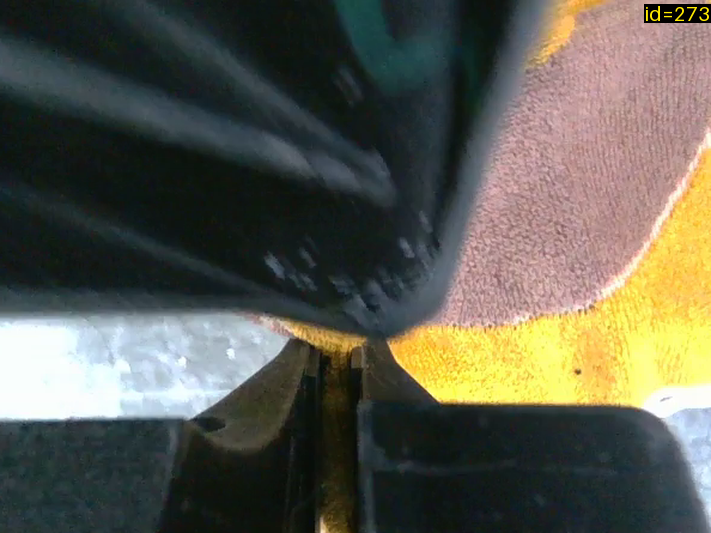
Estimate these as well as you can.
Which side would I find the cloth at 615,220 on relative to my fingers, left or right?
Should be right.
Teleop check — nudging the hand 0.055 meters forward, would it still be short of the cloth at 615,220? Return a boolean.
False
